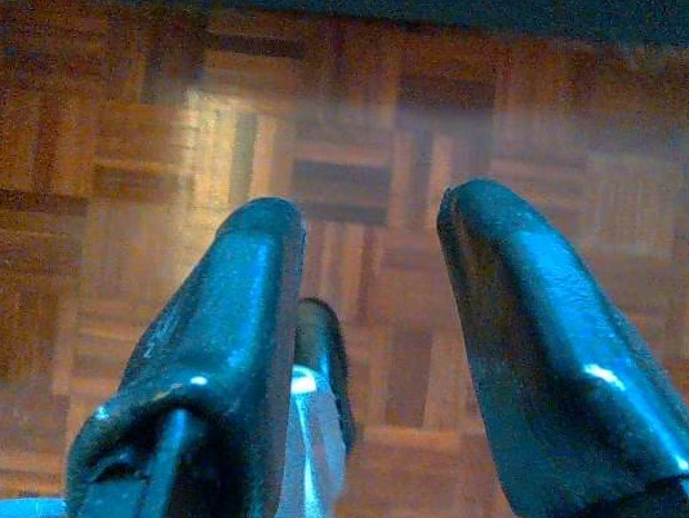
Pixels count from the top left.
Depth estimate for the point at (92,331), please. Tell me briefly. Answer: Roughly 689 millimetres from the viewpoint.
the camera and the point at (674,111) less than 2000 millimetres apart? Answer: Yes
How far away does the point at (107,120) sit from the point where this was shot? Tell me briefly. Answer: The camera is 675 millimetres from the point at (107,120).
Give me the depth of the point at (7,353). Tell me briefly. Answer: The point at (7,353) sits about 697 millimetres away.
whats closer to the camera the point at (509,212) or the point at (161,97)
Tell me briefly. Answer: the point at (509,212)
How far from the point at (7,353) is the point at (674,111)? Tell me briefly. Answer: ~929 millimetres
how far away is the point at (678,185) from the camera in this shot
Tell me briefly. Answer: Somewhere near 667 millimetres.
